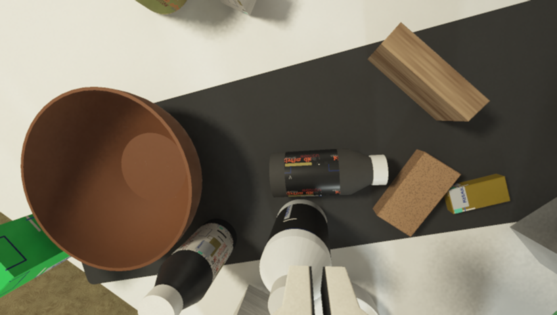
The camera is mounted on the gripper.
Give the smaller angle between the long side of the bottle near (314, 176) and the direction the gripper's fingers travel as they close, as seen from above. 5°.
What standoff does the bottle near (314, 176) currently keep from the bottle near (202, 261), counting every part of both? 2.9 inches.
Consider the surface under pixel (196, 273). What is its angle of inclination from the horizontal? 67°.
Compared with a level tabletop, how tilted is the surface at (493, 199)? 0°.
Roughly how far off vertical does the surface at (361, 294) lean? 2°.
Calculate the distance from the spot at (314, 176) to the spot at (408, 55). 5.0 inches.
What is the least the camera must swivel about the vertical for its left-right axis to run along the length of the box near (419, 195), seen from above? 58°.
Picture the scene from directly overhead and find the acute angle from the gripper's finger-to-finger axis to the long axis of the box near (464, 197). 18°.
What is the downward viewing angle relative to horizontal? 78°.
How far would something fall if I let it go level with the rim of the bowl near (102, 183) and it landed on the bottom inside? 3.1 inches.
